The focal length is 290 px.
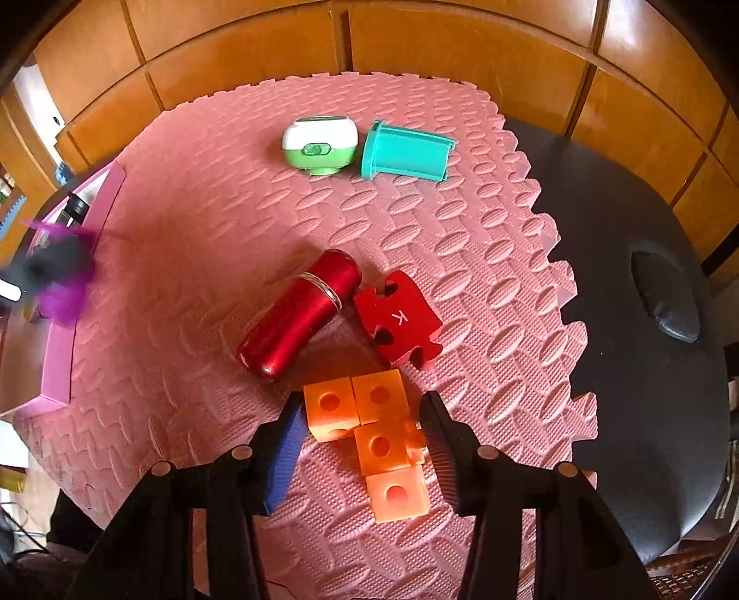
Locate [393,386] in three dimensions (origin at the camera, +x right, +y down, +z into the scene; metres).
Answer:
(0.012, 0.025, 0.109)

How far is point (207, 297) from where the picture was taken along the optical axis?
154 millimetres

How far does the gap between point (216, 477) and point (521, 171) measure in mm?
289

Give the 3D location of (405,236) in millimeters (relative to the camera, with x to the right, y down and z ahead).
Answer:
(26, -52, 166)

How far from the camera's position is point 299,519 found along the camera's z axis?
10.4 centimetres

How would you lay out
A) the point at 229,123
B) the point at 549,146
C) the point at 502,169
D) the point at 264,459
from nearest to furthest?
the point at 264,459 → the point at 502,169 → the point at 549,146 → the point at 229,123

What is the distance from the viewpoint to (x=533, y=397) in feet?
0.404

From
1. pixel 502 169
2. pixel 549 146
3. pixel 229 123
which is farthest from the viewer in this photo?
pixel 229 123

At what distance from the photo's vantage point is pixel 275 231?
6.80 inches

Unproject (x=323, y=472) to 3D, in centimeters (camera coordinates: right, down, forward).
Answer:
(-1.8, 6.7, 11.4)

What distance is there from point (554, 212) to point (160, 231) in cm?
32.4

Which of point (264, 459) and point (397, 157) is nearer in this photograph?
point (264, 459)

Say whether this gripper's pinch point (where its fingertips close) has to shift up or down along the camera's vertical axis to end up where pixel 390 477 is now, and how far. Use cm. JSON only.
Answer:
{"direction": "down", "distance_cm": 2.1}

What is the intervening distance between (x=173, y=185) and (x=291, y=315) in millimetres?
222

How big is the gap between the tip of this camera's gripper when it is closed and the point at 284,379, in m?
0.041

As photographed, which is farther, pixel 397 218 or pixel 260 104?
pixel 260 104

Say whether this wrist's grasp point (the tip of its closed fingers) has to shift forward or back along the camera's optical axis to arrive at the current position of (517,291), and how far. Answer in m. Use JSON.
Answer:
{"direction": "forward", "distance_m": 0.020}

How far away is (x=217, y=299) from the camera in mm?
153

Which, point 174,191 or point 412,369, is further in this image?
point 174,191

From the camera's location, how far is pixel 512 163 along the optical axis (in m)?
0.204

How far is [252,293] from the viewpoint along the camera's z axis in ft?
0.505

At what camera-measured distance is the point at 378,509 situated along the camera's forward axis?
3.58 inches

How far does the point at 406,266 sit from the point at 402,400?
3.19 inches

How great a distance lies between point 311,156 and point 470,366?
0.156 meters

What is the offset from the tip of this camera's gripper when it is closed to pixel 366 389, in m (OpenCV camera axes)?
(0.000, -0.010, -0.021)

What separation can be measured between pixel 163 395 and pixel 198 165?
224 mm

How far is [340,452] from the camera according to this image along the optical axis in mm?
118
